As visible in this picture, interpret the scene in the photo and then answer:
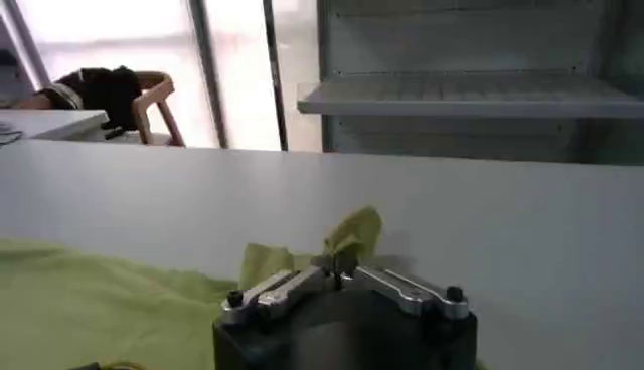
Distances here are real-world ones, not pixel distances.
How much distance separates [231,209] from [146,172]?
0.185 meters

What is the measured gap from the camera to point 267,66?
1.589 meters

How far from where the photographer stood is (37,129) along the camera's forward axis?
0.690 meters

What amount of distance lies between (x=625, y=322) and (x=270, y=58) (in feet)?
2.816

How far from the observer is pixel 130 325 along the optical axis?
221mm

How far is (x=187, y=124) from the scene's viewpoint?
6.298ft

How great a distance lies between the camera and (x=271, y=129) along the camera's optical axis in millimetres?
1736

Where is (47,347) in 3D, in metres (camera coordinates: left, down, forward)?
(0.177, 0.099, 0.210)

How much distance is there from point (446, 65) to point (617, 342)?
1148mm

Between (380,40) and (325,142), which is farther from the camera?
(325,142)

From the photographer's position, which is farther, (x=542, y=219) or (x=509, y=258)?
(x=542, y=219)

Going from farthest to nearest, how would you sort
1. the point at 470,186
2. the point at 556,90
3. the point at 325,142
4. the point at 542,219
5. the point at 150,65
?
the point at 150,65 → the point at 325,142 → the point at 556,90 → the point at 470,186 → the point at 542,219

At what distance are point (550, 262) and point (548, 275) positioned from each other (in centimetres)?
1.6

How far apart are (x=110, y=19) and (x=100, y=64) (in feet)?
0.934

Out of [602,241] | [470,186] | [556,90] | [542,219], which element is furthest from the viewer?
[556,90]

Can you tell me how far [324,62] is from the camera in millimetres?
1279

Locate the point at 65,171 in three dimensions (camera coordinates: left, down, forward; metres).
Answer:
(0.376, -0.029, 0.476)

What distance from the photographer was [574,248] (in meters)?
0.260

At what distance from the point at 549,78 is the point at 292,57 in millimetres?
978

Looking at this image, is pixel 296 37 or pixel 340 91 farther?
pixel 296 37

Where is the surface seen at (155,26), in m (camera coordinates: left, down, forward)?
(0.877, -0.848, 1.698)

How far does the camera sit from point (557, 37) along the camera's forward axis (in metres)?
1.048

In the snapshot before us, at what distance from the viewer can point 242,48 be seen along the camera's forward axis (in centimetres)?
158.9
